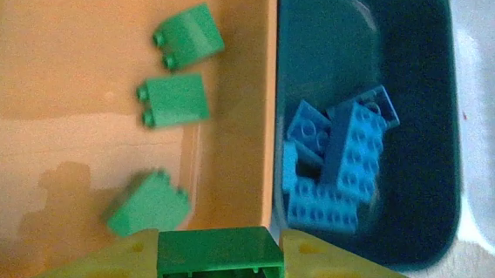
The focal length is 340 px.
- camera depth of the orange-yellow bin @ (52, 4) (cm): 20.6
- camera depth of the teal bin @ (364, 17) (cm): 31.7
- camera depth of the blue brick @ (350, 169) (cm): 23.2
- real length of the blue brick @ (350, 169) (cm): 6.4
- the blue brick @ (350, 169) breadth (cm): 3.7
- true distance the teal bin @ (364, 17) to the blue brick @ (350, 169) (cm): 16.4
